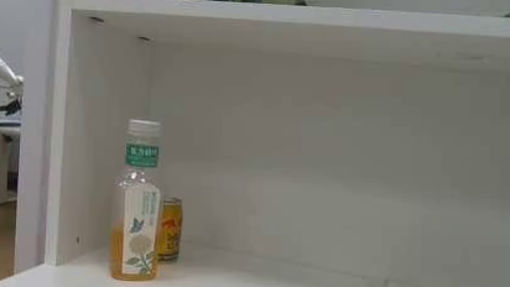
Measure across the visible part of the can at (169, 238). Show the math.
True size ≈ 9.3 cm
Opposite edges: (167, 261), (174, 199)
Size in pixels = √((174 − 167)² + (261 − 199)²) = 62 px
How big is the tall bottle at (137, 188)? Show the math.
True size ≈ 20.2 cm
Opposite edges: (133, 280), (141, 121)
Size in pixels = √((141 − 133)² + (280 − 121)²) = 159 px
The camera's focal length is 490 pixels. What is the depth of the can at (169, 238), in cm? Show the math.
Depth = focal length × true size ÷ size in pixels = 490 × 9.3 ÷ 62 = 73.5 cm
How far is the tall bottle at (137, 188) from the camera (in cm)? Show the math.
Depth = focal length × true size ÷ size in pixels = 490 × 20.2 ÷ 159 = 62.3 cm
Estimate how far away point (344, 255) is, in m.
0.769
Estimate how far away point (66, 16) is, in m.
0.591
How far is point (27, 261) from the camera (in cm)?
94.9
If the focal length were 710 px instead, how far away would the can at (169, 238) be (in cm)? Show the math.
Depth = focal length × true size ÷ size in pixels = 710 × 9.3 ÷ 62 = 106.5 cm
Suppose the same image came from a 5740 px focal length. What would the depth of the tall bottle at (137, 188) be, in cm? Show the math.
Depth = focal length × true size ÷ size in pixels = 5740 × 20.2 ÷ 159 = 729.2 cm
